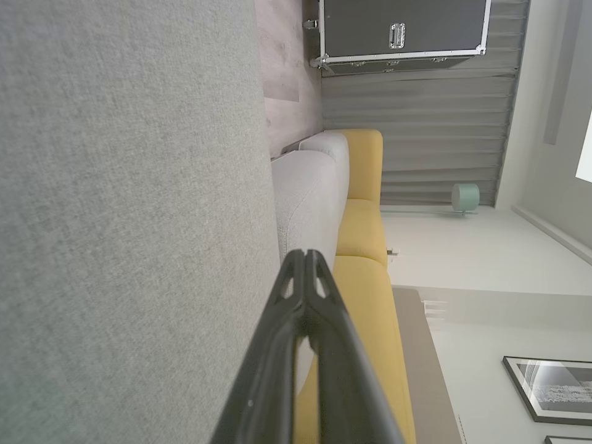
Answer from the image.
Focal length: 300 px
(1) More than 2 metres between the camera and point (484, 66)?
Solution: yep
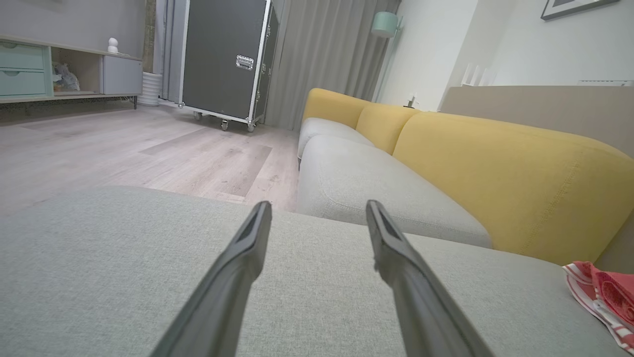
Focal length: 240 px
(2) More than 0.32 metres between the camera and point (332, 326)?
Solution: nope
